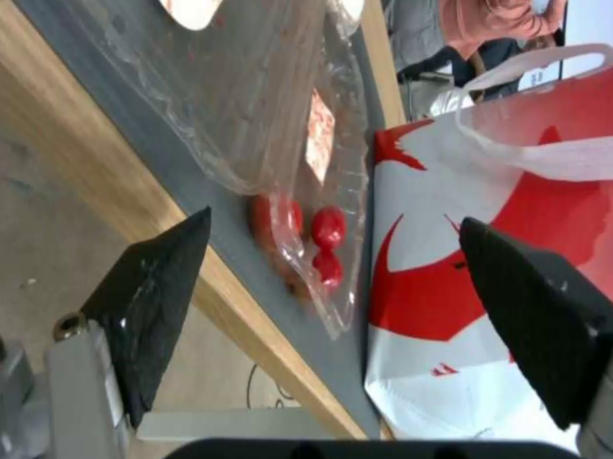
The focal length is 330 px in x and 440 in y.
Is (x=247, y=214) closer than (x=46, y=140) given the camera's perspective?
No

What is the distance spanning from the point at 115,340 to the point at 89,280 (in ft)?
3.124

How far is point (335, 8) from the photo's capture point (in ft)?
1.018

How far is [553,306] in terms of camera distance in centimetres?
8.3

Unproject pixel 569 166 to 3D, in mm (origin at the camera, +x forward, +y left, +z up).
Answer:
(235, -192, 34)

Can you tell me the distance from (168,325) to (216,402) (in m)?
1.250

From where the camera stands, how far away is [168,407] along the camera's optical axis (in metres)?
1.028

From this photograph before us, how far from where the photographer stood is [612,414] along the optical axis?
7.0cm

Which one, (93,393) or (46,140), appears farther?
(46,140)

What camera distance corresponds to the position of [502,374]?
0.272 meters

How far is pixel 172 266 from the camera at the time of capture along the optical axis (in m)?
0.097

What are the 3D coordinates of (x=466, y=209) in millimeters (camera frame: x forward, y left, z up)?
(300, -148, 14)

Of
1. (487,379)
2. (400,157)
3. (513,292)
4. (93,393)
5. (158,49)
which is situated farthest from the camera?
(400,157)

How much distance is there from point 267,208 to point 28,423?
0.109 meters

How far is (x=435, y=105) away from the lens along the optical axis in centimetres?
199.2

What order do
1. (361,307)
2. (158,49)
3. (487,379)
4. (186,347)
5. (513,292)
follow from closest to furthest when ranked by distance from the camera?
(513,292) < (158,49) < (487,379) < (361,307) < (186,347)

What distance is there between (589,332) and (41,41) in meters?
0.153

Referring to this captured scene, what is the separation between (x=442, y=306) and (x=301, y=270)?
0.177 m

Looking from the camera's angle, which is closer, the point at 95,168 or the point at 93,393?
the point at 93,393

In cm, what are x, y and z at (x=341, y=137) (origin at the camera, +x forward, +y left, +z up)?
(26.7, -2.8, 5.6)

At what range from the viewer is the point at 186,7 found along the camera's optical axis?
0.137 metres

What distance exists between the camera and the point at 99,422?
0.061 meters
